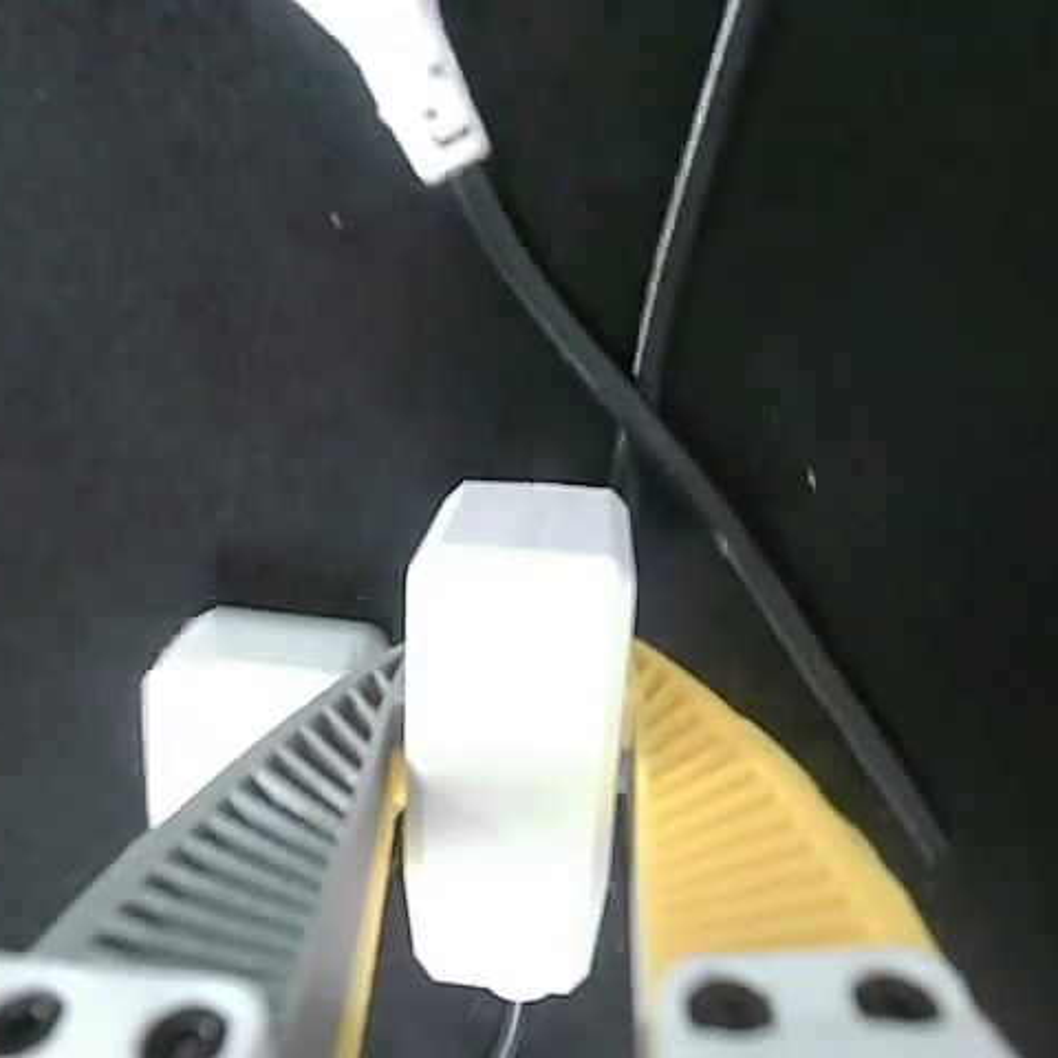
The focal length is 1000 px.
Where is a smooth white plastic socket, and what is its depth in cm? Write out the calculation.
Location: (393, 38)
Opposite edges: (370, 93), (446, 40)
Apparent size = sqrt((446 - 370)**2 + (93 - 40)**2) = 93 px
Physical size ~ 1.1 cm
Depth = focal length * physical size / apparent size = 1000 * 1.1 / 93 = 11.8 cm
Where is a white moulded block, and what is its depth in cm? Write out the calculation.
Location: (521, 578)
Opposite edges: (406, 741), (620, 741)
Apparent size = 620 - 406 = 214 px
Physical size ~ 2.3 cm
Depth = focal length * physical size / apparent size = 1000 * 2.3 / 214 = 10.7 cm
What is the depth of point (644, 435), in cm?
14.5
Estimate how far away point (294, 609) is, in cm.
15.9
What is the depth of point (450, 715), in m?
0.106
